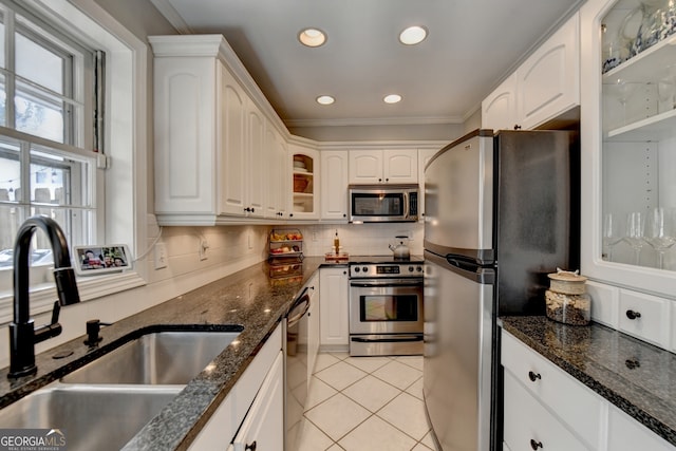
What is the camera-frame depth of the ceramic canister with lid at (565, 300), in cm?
105.4
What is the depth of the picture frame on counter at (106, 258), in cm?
113.6
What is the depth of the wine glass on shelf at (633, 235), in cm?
100.0
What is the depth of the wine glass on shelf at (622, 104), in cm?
104.4
